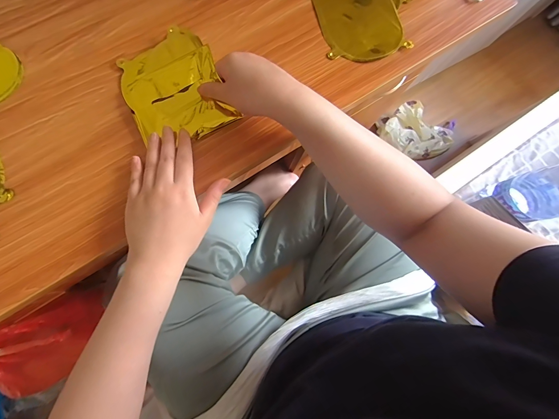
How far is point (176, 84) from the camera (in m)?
0.370
